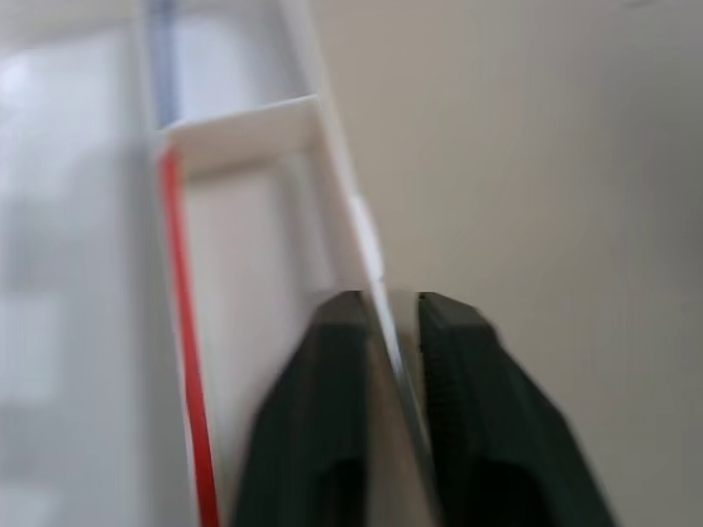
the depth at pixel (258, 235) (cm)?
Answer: 12.0 cm.
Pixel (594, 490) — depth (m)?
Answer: 0.062 m.
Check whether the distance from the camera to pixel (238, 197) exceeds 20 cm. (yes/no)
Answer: No.
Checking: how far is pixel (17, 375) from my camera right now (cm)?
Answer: 10.8 cm.
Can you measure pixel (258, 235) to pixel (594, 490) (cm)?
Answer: 8.7 cm.
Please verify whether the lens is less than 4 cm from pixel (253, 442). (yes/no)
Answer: No.
